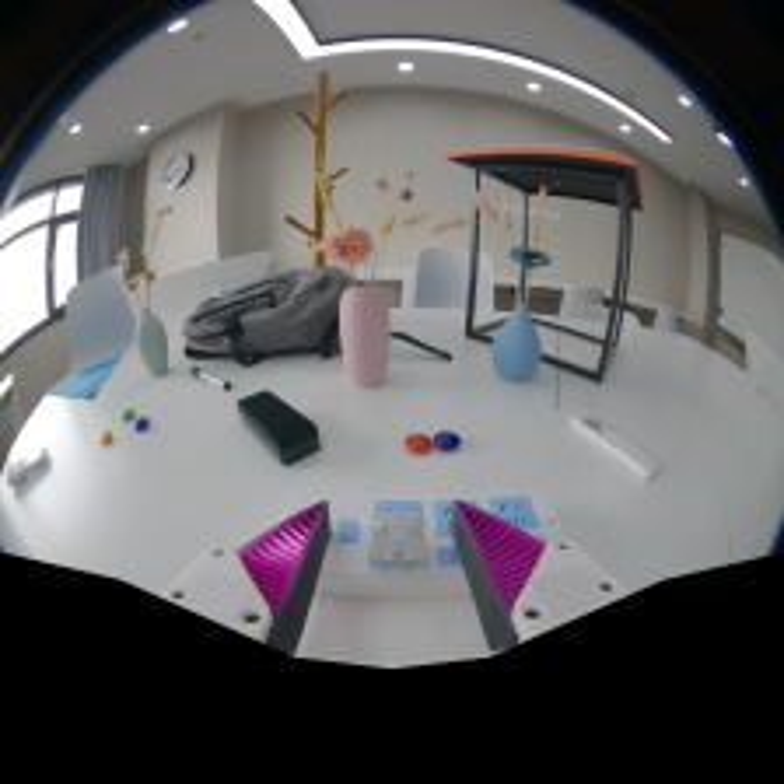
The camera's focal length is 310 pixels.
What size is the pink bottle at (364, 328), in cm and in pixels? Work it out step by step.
Actual size ≈ 15.8 cm
Edges: (364, 285), (364, 386)
Size in the image = 386 - 285 = 101 px
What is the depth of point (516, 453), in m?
0.334
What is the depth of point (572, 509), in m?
0.245
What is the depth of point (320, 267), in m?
0.629
